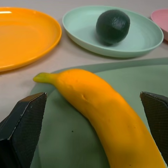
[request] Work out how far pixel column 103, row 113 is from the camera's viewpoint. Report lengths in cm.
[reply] 12.3
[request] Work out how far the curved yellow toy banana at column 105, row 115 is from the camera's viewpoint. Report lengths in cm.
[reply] 12.2
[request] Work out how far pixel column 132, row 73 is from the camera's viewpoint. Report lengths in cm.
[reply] 20.7
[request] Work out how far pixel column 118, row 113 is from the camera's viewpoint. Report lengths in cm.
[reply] 12.0
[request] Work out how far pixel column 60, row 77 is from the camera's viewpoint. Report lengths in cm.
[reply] 15.3
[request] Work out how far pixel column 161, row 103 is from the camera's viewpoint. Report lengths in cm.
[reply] 7.7
